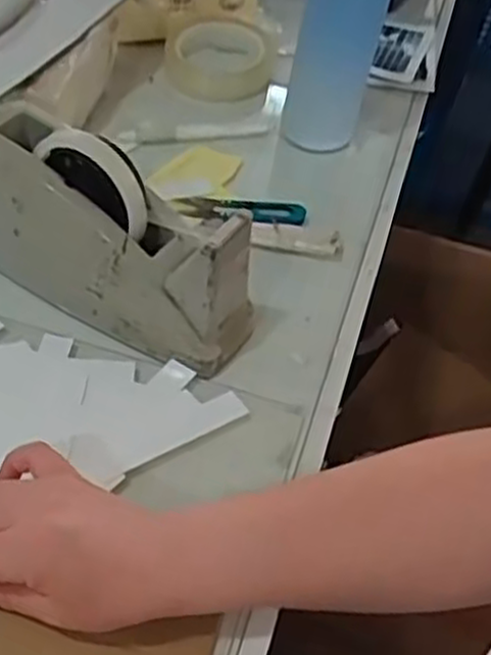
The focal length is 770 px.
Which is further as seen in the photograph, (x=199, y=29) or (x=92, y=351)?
(x=199, y=29)

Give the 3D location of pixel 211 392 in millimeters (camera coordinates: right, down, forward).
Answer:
(-23, 44, 517)

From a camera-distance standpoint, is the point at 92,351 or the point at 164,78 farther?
the point at 164,78

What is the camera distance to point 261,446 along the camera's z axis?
1.642 feet

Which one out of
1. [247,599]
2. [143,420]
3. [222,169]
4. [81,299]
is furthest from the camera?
[222,169]

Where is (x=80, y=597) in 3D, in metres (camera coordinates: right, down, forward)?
(-0.080, 0.131, 0.356)

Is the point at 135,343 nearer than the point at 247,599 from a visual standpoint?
No

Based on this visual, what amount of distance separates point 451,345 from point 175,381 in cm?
70.4

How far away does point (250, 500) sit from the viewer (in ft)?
1.33

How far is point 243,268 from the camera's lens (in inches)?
20.33

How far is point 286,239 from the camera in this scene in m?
0.64

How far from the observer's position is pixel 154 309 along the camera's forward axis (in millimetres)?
518

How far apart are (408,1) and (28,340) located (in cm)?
64.3

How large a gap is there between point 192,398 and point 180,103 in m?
0.38

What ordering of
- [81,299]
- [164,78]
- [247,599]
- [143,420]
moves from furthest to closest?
[164,78], [81,299], [143,420], [247,599]

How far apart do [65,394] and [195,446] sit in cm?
9.2

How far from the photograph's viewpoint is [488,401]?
116.8 cm

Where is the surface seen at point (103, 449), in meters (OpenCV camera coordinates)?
(-0.088, 0.076, 0.472)

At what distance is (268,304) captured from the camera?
594mm

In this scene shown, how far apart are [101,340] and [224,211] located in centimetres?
17.4

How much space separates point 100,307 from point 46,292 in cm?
5.2

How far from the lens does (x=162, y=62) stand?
777 mm

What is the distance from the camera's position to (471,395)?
1165 millimetres
